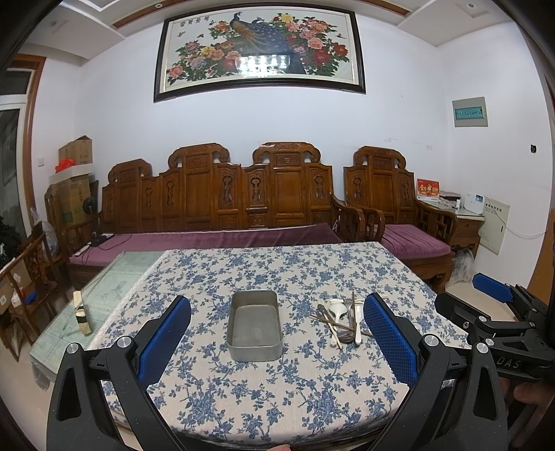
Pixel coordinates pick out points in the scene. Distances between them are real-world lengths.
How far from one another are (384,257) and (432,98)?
6.358ft

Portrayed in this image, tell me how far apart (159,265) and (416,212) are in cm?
193.4

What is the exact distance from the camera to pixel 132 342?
0.064 metres

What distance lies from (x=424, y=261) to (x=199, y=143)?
6.059 ft

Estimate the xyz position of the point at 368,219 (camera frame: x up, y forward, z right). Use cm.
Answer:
(10.1, 120.9, 55.6)

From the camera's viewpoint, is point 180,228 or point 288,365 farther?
point 180,228

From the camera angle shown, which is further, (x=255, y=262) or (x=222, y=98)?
(x=222, y=98)

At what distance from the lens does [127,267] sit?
2.579 feet

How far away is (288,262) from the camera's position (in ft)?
2.800

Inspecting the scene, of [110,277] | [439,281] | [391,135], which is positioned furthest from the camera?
[391,135]

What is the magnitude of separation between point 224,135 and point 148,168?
0.719m

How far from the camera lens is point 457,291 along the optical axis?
49.69 inches

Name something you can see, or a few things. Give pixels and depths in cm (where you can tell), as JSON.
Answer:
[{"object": "table", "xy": [263, 409], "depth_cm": 29.7}, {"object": "metal tray", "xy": [255, 326], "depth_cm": 51.8}, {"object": "floral tablecloth", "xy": [242, 264], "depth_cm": 84.6}, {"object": "small wooden block", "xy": [81, 317]}]

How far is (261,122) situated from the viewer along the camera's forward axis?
1500mm

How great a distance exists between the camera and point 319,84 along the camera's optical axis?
1392mm

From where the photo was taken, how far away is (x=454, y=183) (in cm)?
162.6

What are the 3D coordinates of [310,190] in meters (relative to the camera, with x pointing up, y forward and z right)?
(0.349, 1.605, 0.254)

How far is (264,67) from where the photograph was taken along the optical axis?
4.351ft
